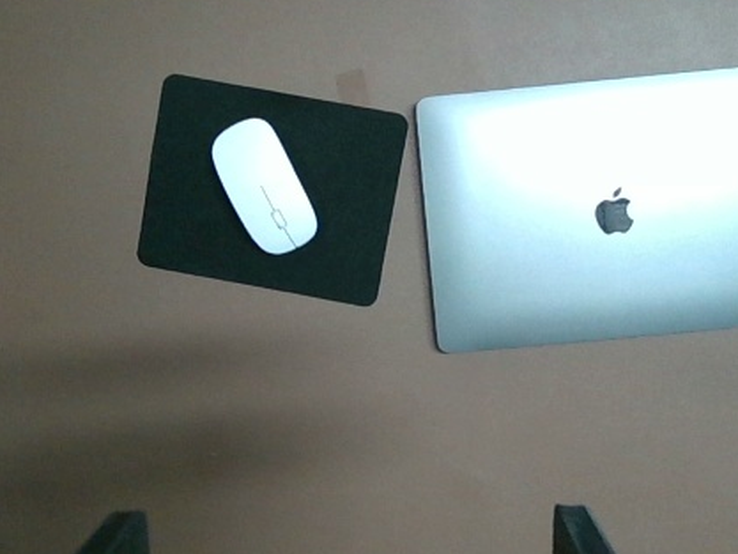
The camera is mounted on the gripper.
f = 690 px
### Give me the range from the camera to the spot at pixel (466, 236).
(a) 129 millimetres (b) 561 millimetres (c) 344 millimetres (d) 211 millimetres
(b)

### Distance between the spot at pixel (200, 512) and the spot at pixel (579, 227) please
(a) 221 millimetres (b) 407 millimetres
(b)

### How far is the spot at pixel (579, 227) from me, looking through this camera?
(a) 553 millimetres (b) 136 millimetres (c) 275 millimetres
(a)

